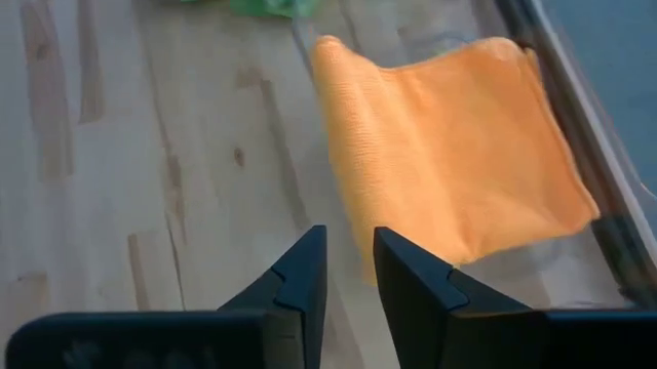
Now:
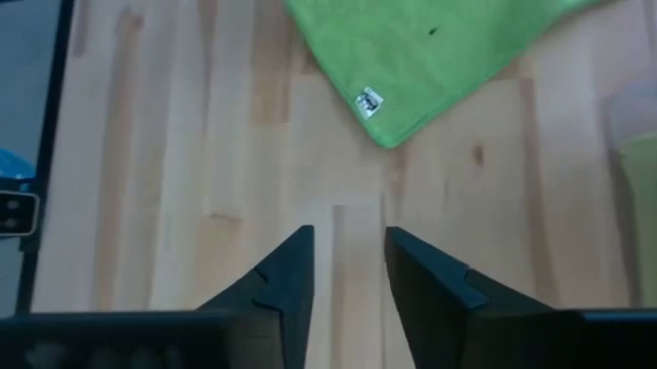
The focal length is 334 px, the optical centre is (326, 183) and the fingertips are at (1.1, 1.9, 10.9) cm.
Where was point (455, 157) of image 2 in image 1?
[220, 162]
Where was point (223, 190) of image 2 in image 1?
[25, 252]
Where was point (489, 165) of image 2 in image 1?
[248, 166]
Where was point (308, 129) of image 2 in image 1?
[93, 169]
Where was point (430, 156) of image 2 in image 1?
[200, 167]
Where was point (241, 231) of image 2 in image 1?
[49, 288]
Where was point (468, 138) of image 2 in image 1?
[227, 142]
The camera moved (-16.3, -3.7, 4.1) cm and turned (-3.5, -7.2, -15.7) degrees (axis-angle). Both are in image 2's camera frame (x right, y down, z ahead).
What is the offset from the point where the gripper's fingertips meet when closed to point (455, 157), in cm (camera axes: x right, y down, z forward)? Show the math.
Match in image 1: (220, 162)
Lens distortion: small
Corrected for the turn = (220, 162) rotated by (3.5, 7.2, 15.7) degrees = (276, 121)
Shift in x = 276 - 455 = -179 px
Pixels from centre = 276 - 326 = -50 px
Depth = (focal length × move right - pixels from centre × move ahead) / shift = (334 × (-16.3) - (-50) × 4.1) / (-179) = (-5444.2 - (-205)) / (-179) = -5239.2 / (-179) = 29.3 cm
Right of the camera = (x - centre x) × depth / focal length = (455 - 326) × 29.3 / 334 = 11.3 cm
Down from the camera = (y - centre y) × depth / focal length = (157 - 183) × 29.3 / 334 = -2.3 cm
From the fingertips = (right, down, depth) - fingertips = (11.3, -2.3, 29.3) - (1.1, 1.9, 10.9) = (10.2, -4.2, 18.4) cm
Between the fingers? no
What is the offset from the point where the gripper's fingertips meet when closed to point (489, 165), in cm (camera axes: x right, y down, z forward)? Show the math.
Match in image 1: (248, 166)
Lens distortion: small
Corrected for the turn = (248, 166) rotated by (3.5, 7.2, 15.7) degrees = (300, 132)
Shift in x = 300 - 489 = -189 px
Pixels from centre = 300 - 326 = -26 px
Depth = (focal length × move right - pixels from centre × move ahead) / shift = (334 × (-16.3) - (-26) × 4.1) / (-189) = (-5444.2 - (-106.6)) / (-189) = -5337.6 / (-189) = 28.2 cm
Right of the camera = (x - centre x) × depth / focal length = (489 - 326) × 28.2 / 334 = 13.8 cm
Down from the camera = (y - centre y) × depth / focal length = (165 - 183) × 28.2 / 334 = -1.5 cm
From the fingertips = (right, down, depth) - fingertips = (13.8, -1.5, 28.2) - (1.1, 1.9, 10.9) = (12.7, -3.4, 17.3) cm
Between the fingers? no
